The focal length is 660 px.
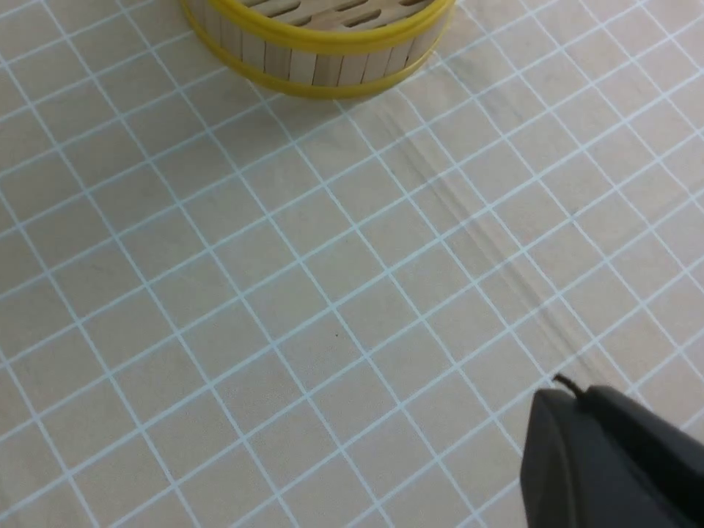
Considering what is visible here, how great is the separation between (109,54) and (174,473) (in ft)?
1.001

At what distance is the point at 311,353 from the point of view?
43.3 cm

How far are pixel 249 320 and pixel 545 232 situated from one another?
0.757ft

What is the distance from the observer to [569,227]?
0.508m

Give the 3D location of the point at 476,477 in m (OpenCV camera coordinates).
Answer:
(0.079, 0.136, 0.426)

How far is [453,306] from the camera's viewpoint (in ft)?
1.528

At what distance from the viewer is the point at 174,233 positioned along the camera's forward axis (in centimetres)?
44.5

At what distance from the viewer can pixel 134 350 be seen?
41.1cm

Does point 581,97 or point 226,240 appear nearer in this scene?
point 226,240

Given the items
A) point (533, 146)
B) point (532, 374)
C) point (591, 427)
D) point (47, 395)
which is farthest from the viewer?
point (533, 146)

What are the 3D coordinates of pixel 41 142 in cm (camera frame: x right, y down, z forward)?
(-21.4, -8.4, 44.9)

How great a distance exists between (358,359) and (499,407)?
99 millimetres

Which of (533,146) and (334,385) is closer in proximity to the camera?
(334,385)

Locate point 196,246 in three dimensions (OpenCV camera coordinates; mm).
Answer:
(-105, -12, 444)

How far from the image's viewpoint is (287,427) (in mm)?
412

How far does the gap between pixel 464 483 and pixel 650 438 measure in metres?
0.343

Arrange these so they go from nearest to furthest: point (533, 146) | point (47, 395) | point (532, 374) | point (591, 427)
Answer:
point (591, 427)
point (47, 395)
point (532, 374)
point (533, 146)

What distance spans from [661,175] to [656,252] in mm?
70

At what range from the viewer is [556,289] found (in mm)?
487

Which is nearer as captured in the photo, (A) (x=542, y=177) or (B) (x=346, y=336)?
(B) (x=346, y=336)

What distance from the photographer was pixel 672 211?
0.531m

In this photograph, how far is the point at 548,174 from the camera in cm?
52.3

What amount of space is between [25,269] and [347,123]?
249 mm
